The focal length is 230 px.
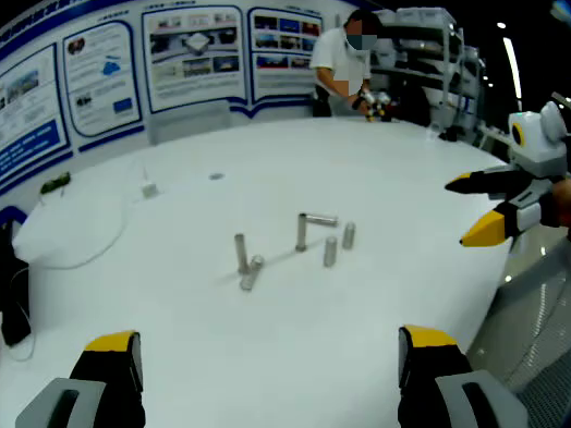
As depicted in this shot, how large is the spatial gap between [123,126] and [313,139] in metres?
1.804

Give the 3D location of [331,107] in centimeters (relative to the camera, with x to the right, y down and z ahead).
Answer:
(32.7, -73.1, 144.8)

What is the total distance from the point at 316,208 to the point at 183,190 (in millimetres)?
307

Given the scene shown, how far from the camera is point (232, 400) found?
0.154 metres

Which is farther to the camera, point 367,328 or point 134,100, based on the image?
point 134,100

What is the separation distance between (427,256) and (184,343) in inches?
14.17

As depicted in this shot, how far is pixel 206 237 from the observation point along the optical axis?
0.356 m

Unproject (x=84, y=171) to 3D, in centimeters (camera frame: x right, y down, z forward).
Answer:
(-89.3, -20.7, 73.4)

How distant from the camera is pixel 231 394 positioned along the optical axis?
15.8 cm

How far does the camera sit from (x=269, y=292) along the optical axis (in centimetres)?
26.7

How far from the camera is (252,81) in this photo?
2.091 metres

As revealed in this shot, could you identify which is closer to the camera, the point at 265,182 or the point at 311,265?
the point at 311,265

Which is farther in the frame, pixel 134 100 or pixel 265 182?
pixel 134 100

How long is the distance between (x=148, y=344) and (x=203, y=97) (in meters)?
2.238

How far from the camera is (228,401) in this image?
152 mm

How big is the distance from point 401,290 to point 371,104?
4.562 feet

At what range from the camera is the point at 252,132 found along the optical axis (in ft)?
3.295

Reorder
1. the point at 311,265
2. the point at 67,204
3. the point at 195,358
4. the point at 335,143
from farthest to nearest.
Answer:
1. the point at 335,143
2. the point at 67,204
3. the point at 311,265
4. the point at 195,358

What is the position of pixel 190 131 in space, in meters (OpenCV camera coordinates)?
(-0.468, -0.421, 1.035)

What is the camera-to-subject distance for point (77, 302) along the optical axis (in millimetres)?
217

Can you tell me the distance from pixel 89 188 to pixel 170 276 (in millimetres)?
582

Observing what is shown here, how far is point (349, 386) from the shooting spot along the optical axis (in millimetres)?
166

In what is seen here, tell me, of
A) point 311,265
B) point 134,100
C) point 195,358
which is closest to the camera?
point 195,358
